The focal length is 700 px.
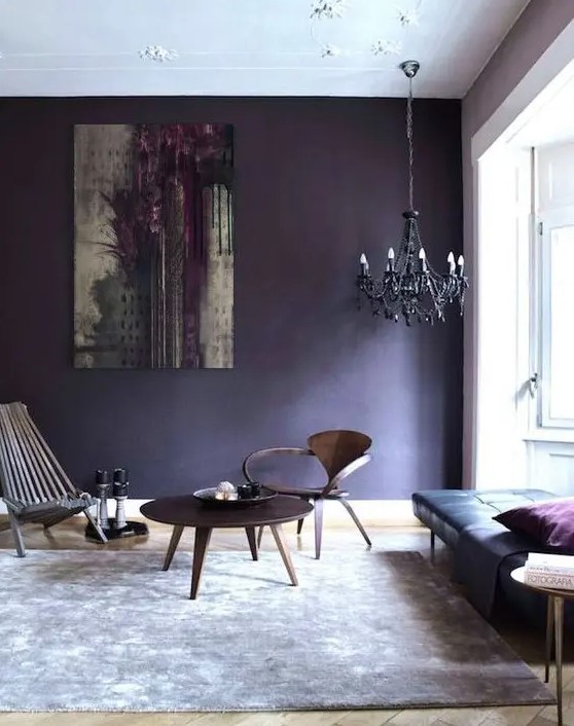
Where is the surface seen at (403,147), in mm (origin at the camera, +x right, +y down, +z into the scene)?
(873, -1612, 5270)

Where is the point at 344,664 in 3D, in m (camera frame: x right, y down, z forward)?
(0.21, 1.10, 2.58)

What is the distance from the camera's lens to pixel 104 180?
523cm

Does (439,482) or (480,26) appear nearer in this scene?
(480,26)

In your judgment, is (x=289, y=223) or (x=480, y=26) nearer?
(x=480, y=26)

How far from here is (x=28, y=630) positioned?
2910 mm

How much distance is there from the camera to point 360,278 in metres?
4.77

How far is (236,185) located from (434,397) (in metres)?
2.16

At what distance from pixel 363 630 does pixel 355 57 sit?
3.57 meters

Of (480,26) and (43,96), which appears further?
(43,96)

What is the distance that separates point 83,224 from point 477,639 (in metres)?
3.93

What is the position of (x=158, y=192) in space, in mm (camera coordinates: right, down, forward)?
(-949, -1262, 5223)

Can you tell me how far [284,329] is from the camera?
17.1 ft

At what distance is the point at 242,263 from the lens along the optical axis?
17.2 feet

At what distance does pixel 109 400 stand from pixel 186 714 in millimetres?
3269

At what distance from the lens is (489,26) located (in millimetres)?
4207

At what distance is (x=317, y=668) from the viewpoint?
2.54 meters

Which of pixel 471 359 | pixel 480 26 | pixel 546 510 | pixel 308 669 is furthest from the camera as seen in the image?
pixel 471 359

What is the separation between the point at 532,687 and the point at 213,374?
3.30 m

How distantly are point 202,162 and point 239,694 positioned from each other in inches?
154

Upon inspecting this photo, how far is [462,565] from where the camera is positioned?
128 inches

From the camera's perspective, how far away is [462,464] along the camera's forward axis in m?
5.22

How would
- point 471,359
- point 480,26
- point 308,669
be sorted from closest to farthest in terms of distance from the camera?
1. point 308,669
2. point 480,26
3. point 471,359
